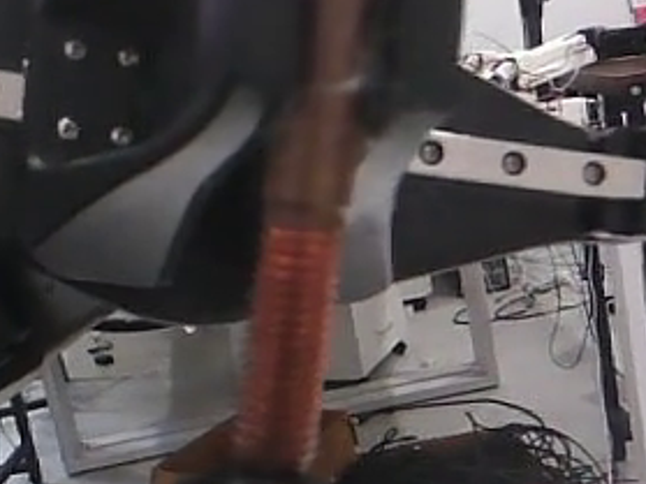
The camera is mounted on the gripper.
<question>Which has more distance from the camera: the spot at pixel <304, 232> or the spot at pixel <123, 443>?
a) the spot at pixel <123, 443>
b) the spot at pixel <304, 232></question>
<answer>a)</answer>
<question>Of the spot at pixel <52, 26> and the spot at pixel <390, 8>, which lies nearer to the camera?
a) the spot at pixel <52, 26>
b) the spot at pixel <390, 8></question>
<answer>b)</answer>
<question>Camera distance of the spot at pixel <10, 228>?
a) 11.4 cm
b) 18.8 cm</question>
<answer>b)</answer>
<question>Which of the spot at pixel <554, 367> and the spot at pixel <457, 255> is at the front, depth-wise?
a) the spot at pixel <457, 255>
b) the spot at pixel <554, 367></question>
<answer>a)</answer>
